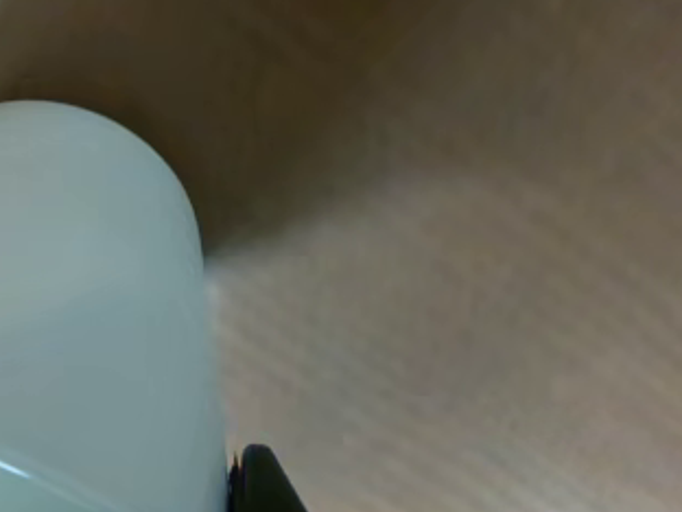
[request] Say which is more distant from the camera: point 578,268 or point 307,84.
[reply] point 578,268
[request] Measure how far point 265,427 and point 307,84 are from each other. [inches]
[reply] 3.5
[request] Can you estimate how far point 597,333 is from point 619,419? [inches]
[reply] 1.1
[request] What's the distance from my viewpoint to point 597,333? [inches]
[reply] 6.2
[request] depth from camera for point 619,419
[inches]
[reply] 6.8
